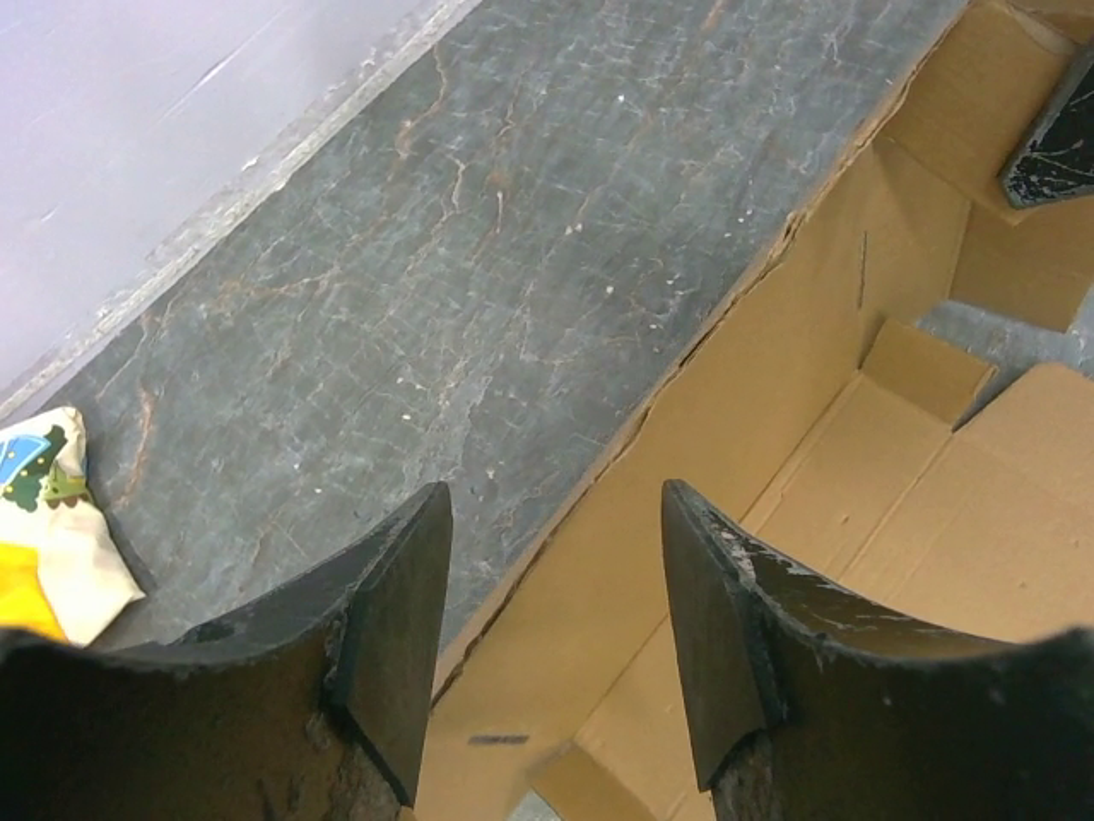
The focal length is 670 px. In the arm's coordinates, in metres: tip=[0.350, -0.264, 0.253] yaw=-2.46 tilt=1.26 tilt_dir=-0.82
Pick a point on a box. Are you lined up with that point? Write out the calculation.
Box: at (811, 411)
Going straight down, the gripper lands at: (646, 597)
Gap right in the picture ≈ 0.093 m
Gap up in the picture ≈ 0.089 m
Picture right, in the arm's axes = (cos(yaw), sin(yaw)) = (cos(-2.46), sin(-2.46)) = (-0.777, -0.630)
Picture up, in the arm's axes = (-sin(yaw), cos(yaw)) = (0.630, -0.777)
Move = gap right × picture right + gap up × picture up = 0.093 × (-0.777, -0.630) + 0.089 × (0.630, -0.777) = (-0.016, -0.128) m
Goal = tip + move = (0.350, -0.264) + (-0.016, -0.128) = (0.334, -0.392) m
Length of the move = √((-0.016)² + (-0.128)²) = 0.129 m
Lined up (within 0.02 m)? 0.129 ≥ 0.02, so no
